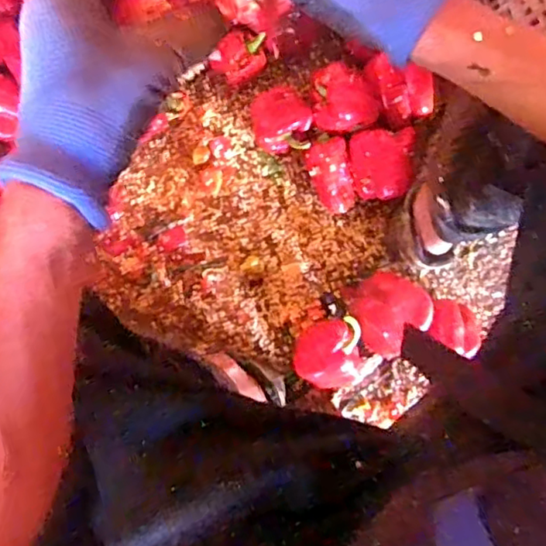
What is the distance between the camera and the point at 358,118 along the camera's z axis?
28.38 inches

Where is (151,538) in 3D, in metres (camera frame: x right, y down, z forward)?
(-0.073, 0.149, 0.385)

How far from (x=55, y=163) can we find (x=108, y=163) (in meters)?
0.024

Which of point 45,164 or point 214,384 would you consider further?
point 214,384

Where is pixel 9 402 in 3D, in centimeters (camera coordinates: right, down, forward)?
(-11.6, 5.4, 27.1)

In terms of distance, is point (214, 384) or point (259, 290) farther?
point (259, 290)

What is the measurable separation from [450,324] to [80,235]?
22.56 inches

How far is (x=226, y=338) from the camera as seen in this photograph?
2.632 feet

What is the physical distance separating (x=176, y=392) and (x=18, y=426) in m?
0.154

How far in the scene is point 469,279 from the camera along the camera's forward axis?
82.2 centimetres

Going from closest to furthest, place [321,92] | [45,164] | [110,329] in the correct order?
1. [45,164]
2. [110,329]
3. [321,92]

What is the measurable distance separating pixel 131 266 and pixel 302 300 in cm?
22.9

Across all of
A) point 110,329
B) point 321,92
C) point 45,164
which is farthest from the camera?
point 321,92

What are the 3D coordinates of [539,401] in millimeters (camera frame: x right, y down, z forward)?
(175, 79, 430)

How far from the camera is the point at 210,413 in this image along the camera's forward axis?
16.98 inches

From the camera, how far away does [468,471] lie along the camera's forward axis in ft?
1.362

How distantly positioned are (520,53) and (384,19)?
2.69 inches

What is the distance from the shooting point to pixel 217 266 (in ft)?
2.619

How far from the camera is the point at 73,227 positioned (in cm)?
27.6

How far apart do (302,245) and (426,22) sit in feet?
1.752

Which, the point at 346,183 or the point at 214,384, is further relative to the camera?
the point at 346,183

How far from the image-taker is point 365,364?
2.591 feet

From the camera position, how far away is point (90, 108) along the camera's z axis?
252 mm
